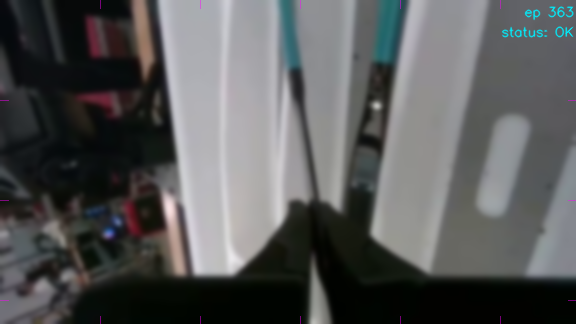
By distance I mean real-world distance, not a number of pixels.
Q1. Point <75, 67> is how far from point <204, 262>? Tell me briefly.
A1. It's about 54.0 cm.

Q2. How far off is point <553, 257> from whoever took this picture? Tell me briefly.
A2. Looks like 10.2 cm.

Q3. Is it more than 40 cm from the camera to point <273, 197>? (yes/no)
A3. No.

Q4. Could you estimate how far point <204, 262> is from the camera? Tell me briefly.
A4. Approximately 28.1 cm.

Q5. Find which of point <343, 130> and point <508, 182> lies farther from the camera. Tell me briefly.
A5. Point <343, 130>, it's more distant.

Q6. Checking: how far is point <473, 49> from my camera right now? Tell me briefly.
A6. I'd say 10.6 cm.

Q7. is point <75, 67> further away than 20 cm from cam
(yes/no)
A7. Yes.

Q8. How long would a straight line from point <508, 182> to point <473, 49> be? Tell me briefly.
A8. The distance is about 5.1 cm.

